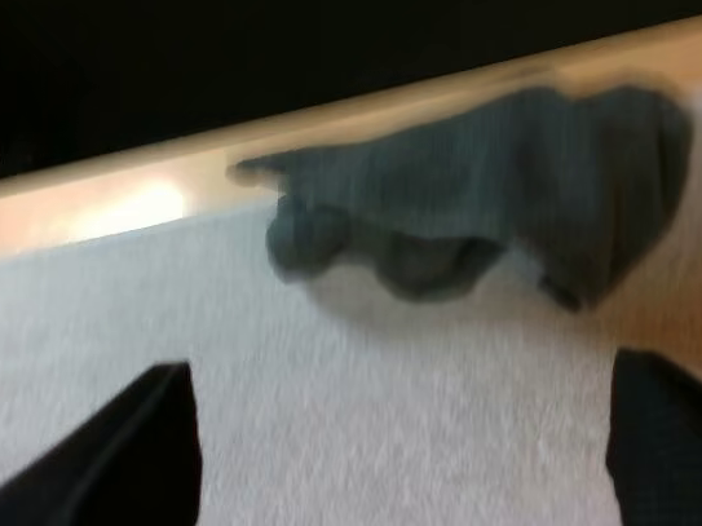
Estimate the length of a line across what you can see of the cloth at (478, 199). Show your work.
Real size ≈ 20.4 cm
Edge pixels: (280, 202), (679, 196)
Size in the image = √((679 - 280)² + (202 - 196)²) = 399 px
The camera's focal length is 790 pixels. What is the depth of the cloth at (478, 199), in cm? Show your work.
Distance from the camera = focal length · real size / size in the image = 790 · 20.4 / 399 = 40.4 cm
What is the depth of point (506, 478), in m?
0.373
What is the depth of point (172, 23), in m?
0.534
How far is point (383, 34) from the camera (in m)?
0.516
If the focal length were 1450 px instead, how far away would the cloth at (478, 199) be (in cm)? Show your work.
Distance from the camera = focal length · real size / size in the image = 1450 · 20.4 / 399 = 74.1 cm
